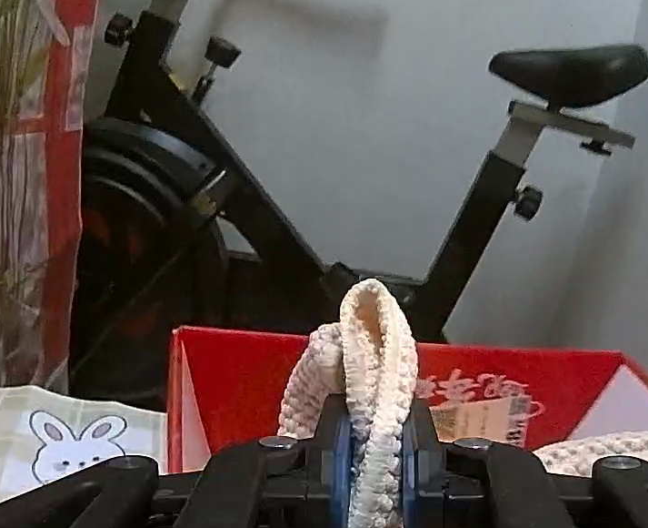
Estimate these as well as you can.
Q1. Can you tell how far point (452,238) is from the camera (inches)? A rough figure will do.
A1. It's roughly 41in from the lens.

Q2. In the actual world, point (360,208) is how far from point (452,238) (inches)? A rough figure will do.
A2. It's about 13in.

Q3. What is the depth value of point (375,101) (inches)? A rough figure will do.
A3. That's 50in.

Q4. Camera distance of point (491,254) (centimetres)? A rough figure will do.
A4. Approximately 135cm.

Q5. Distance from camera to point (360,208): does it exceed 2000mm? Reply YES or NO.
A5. NO

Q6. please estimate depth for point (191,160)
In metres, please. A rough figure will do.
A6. The depth is 1.05m.

